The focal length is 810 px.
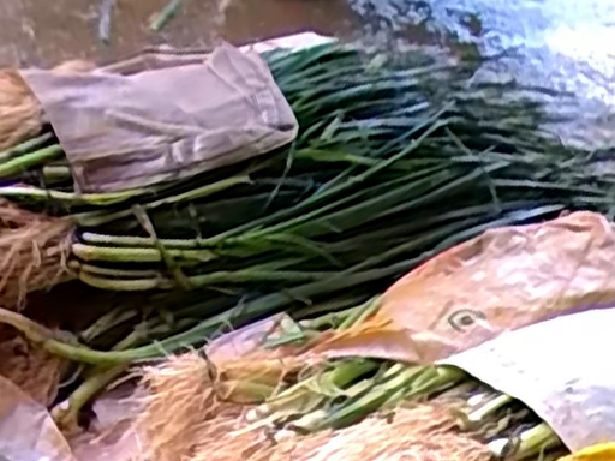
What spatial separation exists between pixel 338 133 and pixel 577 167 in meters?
0.437

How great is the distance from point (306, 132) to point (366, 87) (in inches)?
6.38

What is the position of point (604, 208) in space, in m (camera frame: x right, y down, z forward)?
(0.418, -0.031, 1.152)

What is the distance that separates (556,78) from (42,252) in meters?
1.201

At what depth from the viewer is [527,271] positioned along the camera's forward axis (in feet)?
2.829

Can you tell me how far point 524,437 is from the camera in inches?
23.55

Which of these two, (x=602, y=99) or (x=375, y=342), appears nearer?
(x=375, y=342)

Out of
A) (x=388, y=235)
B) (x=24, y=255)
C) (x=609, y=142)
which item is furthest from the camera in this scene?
(x=609, y=142)

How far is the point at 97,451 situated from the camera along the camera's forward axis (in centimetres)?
78.2

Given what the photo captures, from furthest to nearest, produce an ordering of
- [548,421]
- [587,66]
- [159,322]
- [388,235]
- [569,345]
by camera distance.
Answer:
[587,66]
[388,235]
[159,322]
[569,345]
[548,421]

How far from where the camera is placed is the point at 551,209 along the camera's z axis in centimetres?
108.6

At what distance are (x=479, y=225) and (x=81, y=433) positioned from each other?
53.9 centimetres

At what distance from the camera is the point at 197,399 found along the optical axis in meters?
0.693

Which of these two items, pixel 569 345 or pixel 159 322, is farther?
pixel 159 322

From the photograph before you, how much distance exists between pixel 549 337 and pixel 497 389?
89 mm

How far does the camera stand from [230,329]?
86.8 cm

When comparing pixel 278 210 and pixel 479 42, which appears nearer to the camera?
pixel 278 210

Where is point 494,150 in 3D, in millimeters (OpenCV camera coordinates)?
(254, -109, 1111)

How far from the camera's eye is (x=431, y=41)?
1717 millimetres

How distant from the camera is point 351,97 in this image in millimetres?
1070

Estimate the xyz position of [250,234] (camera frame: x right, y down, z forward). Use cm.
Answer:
(-6.3, 0.5, 89.2)

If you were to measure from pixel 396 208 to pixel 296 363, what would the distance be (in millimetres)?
289

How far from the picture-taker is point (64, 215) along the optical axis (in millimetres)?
823
